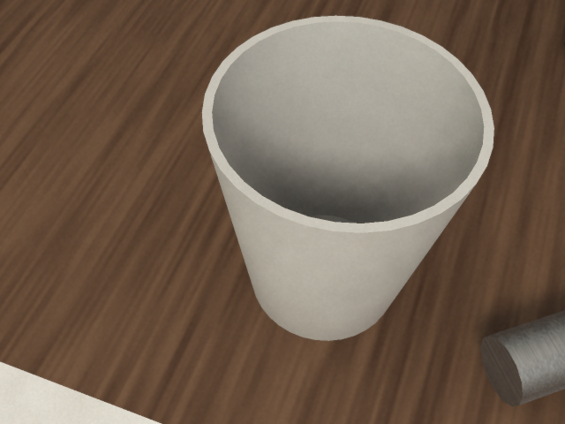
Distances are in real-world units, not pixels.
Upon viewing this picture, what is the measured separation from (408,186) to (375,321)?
0.182 feet

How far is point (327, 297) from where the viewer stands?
218 mm

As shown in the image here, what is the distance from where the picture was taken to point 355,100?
0.244 m

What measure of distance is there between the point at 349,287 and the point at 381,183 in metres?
0.069

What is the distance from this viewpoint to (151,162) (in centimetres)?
31.3

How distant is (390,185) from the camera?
262 mm

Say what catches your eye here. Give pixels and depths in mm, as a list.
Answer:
- cup (342, 160): 267 mm

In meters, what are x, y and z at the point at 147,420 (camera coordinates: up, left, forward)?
(-0.077, 0.050, 0.243)

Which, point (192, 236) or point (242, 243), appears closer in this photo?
point (242, 243)

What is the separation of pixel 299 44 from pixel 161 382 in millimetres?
136

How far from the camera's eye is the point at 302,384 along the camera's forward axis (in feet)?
0.829

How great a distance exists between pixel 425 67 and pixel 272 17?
174 millimetres

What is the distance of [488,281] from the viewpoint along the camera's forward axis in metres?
0.280

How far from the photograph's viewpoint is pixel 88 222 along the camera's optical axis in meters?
0.293

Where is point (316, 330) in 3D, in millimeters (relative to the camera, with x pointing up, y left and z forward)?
(-46, -13, 252)

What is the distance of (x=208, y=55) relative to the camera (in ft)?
1.166

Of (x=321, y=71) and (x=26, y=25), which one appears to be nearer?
(x=321, y=71)

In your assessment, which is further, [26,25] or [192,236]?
[26,25]
